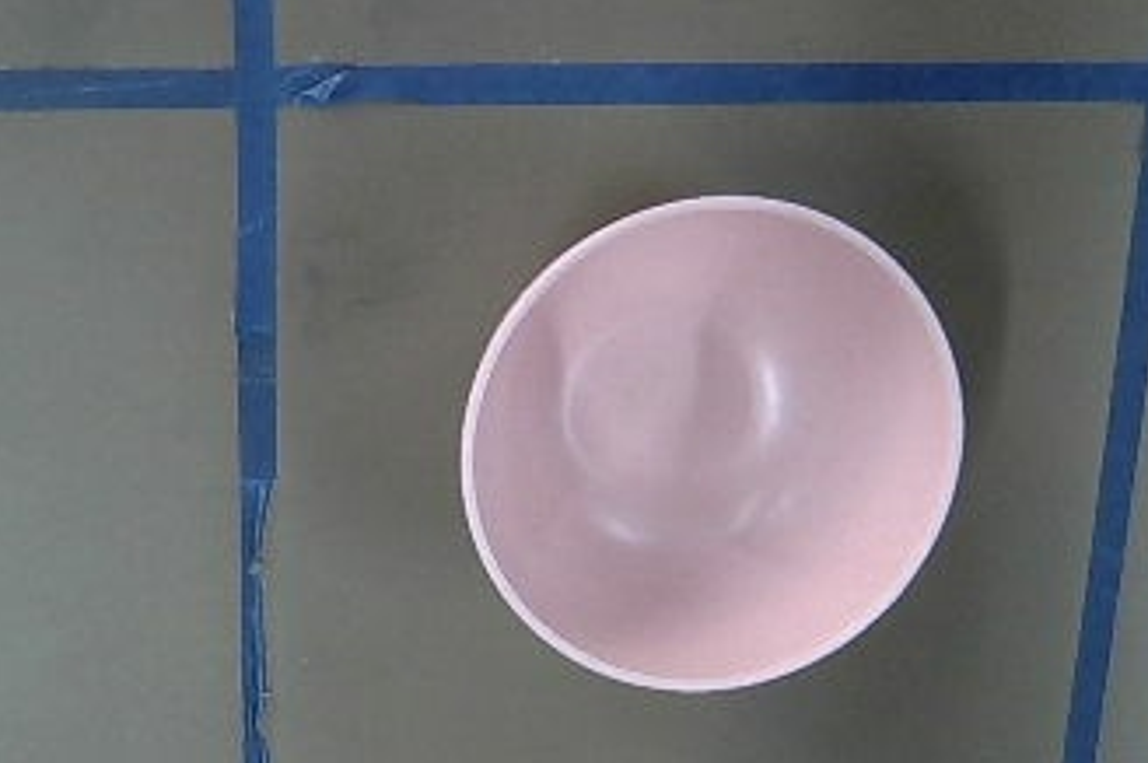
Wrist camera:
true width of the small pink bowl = 0.12 meters
